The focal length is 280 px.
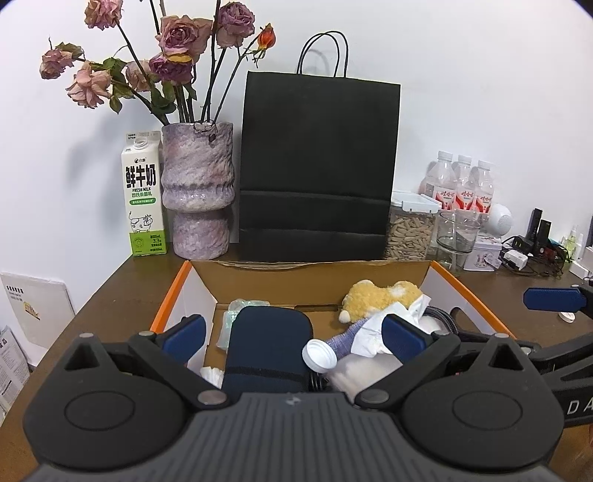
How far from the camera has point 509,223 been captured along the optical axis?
20.77 inches

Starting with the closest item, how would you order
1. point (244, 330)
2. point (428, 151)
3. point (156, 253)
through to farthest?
1. point (244, 330)
2. point (156, 253)
3. point (428, 151)

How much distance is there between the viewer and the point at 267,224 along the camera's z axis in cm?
45.9

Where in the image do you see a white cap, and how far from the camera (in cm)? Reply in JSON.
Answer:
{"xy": [319, 356], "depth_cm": 21.1}

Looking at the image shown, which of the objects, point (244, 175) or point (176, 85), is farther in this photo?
point (244, 175)

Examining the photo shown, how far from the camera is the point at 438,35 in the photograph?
415 mm

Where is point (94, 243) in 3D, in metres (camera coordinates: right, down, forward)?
(-0.510, -0.012, 0.572)

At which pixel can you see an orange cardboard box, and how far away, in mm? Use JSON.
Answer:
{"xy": [178, 286], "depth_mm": 267}

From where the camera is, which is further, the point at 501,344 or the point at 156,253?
the point at 156,253

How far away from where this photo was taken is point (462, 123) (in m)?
0.501

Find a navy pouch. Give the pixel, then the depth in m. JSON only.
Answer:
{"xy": [271, 345], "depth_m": 0.219}

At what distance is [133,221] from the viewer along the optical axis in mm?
453

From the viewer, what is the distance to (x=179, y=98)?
14.00 inches

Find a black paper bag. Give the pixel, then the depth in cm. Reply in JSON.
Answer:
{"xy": [319, 167], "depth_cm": 43.1}

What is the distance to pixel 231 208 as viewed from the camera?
1.646 ft

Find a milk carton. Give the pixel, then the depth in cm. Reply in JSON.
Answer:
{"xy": [143, 193], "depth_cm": 44.1}

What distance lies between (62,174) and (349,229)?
696mm

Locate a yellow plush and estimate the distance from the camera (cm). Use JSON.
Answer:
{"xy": [378, 297], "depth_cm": 30.4}

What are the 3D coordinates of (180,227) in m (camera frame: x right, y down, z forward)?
(-0.202, -0.037, 0.461)

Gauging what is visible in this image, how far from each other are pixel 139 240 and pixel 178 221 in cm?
9.6

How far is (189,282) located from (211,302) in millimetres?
48

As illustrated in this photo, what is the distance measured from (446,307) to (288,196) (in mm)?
292

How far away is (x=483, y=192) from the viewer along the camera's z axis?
0.522 metres
